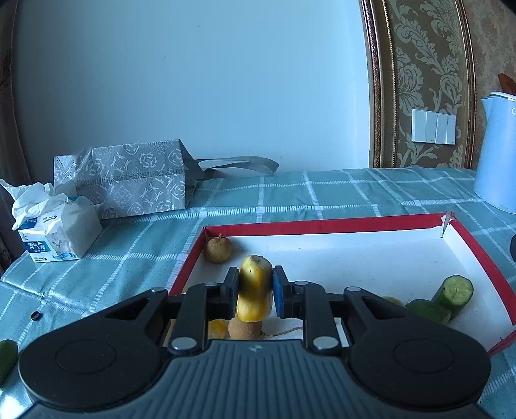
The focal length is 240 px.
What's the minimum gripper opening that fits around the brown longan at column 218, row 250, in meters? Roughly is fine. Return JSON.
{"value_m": 0.03}
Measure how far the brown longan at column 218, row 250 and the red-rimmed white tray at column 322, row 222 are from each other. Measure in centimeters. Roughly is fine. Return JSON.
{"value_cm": 12}
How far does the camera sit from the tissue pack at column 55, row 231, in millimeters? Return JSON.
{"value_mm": 259}
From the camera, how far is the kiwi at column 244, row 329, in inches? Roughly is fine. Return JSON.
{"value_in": 6}
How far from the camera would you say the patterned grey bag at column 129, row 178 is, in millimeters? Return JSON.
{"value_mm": 379}
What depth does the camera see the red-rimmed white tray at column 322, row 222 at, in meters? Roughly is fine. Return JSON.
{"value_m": 0.27}
